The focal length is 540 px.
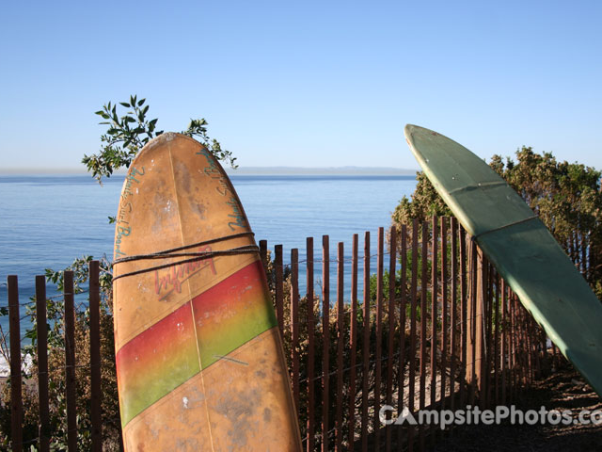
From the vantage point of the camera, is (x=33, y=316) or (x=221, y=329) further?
(x=33, y=316)

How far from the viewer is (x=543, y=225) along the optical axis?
4.14 m

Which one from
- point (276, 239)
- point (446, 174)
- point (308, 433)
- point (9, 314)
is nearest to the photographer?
point (9, 314)

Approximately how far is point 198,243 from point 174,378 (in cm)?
67

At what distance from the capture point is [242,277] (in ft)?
8.94

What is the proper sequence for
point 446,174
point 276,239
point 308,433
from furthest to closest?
point 276,239 > point 446,174 > point 308,433

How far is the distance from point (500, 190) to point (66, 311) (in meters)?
3.21

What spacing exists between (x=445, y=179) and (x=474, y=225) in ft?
1.33

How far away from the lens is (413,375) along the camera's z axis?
3908 mm

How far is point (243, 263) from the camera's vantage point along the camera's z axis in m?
2.76

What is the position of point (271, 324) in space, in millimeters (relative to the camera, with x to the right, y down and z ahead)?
(-145, 480, 2651)

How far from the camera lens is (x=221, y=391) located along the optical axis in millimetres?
2504

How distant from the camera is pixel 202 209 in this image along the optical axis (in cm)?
288

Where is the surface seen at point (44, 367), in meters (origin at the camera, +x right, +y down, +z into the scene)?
(-1.08, 0.59, 2.30)

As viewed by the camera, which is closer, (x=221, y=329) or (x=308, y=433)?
(x=221, y=329)

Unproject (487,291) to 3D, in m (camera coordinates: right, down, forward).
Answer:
(1.63, 0.57, 4.71)

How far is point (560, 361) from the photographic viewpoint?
5.97 m

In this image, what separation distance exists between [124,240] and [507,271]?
2.38 meters

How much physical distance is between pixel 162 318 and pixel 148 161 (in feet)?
2.86

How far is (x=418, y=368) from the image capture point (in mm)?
6323

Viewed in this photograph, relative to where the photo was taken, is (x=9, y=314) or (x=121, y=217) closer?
(x=9, y=314)

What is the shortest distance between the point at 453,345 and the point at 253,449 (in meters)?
2.39

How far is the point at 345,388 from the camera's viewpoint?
403 centimetres
